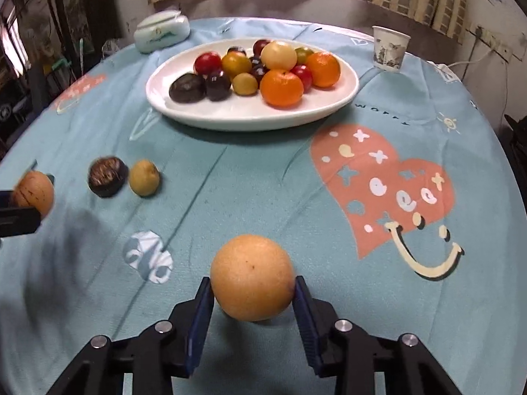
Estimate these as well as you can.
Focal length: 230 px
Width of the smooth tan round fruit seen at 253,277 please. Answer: 4.1 cm.
